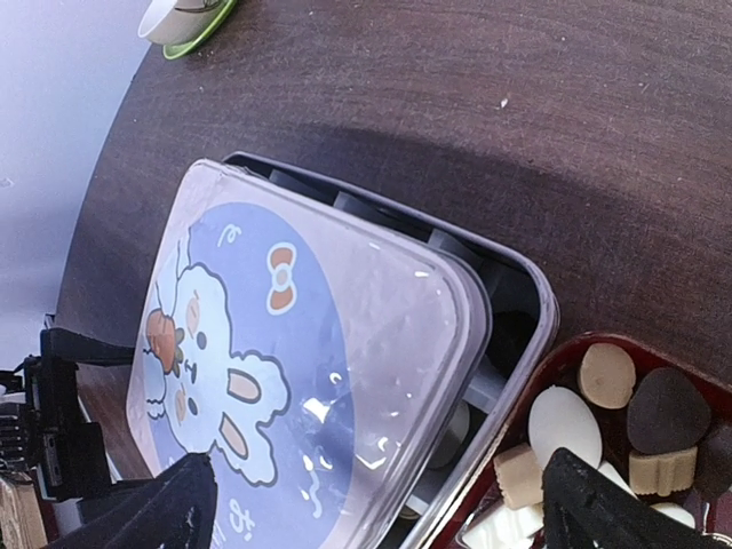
Question: If the camera turned toward the chocolate seen at 669,414 and badly overshot, from which edge of the view would the chocolate seen at 669,414 leave, right or left?
Answer: left

Question: Between the chocolate seen at 669,414 and the image centre, which has the larger pixel x-coordinate, the centre or the object?
Answer: the object

Question: When the red tray seen at 557,368 is dragged toward the photo's centre, which side of it trails, left or right?
Answer: right

Question: Where should a text box go to avoid covering the red tray seen at 557,368, left or right?
Answer: left

